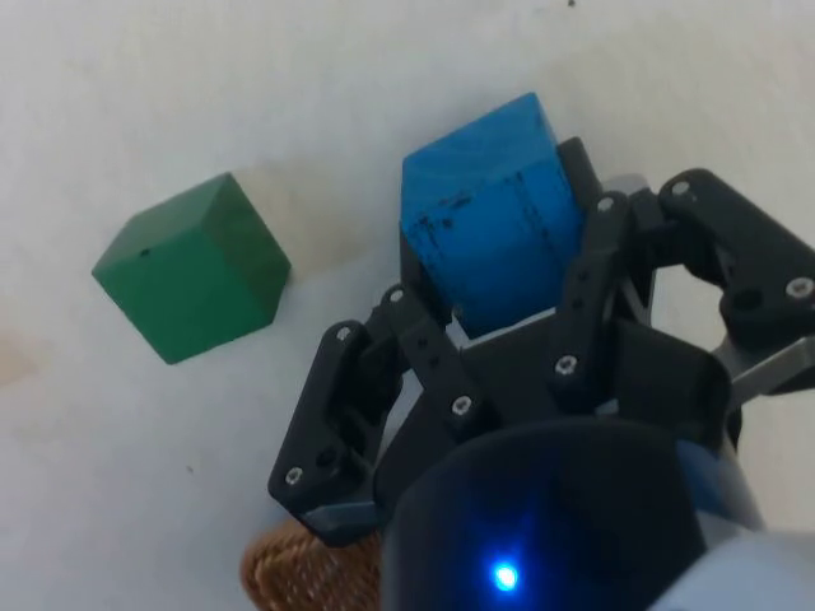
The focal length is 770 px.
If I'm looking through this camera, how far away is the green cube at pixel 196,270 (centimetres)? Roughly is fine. 29 cm
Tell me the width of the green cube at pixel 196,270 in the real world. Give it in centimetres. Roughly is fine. 7 cm
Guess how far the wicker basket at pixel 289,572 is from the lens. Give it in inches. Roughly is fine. 15 in
